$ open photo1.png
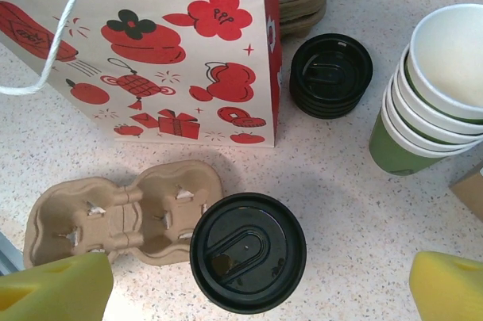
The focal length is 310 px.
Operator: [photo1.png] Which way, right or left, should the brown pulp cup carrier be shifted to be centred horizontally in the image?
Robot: Right
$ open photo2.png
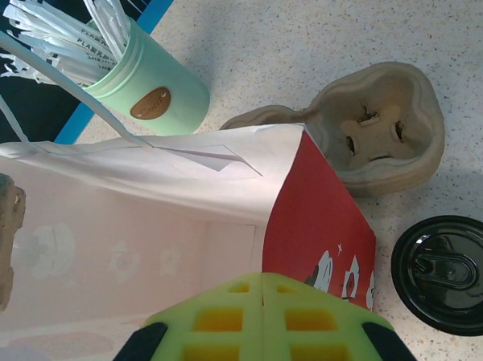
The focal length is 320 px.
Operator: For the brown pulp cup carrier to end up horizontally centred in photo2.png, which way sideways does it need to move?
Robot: Left
